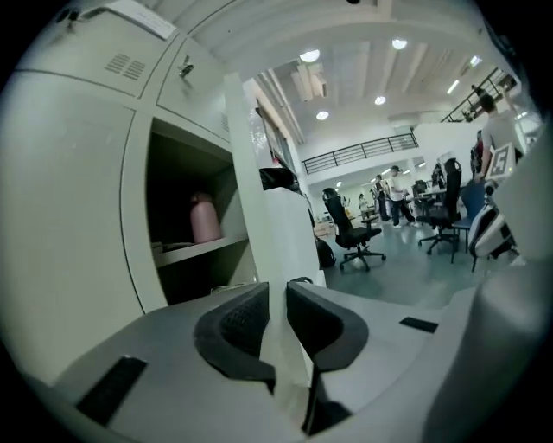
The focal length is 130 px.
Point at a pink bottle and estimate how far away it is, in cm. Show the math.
Pixel: (205, 218)
Opposite edges: (190, 219), (216, 214)
Size in the image = √((216 - 190)² + (219 - 214)²) = 26 px
Actual size ≈ 7.6 cm
Depth = focal length · actual size / size in the image = 130 · 7.6 / 26 = 38.0 cm
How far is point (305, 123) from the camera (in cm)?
570.5
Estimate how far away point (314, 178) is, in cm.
659.2
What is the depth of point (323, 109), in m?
4.925
